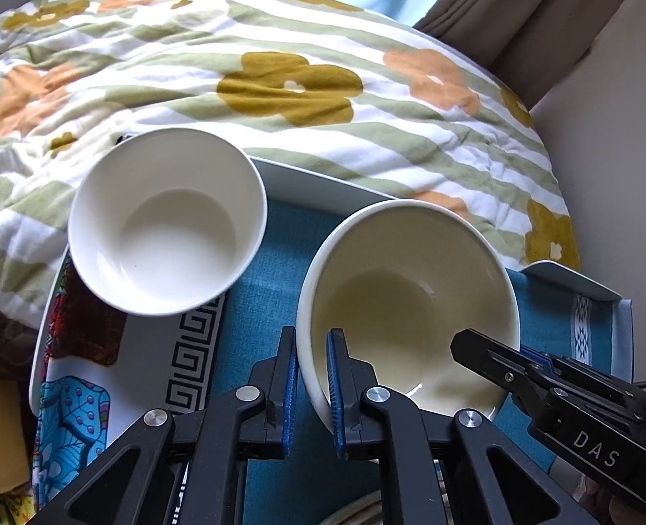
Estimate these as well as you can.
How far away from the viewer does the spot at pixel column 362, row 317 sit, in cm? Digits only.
16.1
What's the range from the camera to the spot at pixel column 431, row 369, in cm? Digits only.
15.9
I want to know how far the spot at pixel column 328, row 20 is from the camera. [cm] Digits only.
66.0
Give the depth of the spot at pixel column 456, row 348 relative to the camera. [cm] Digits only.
14.5
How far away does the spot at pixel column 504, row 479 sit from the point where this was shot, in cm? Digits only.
4.9
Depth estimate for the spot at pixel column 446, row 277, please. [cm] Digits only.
15.6
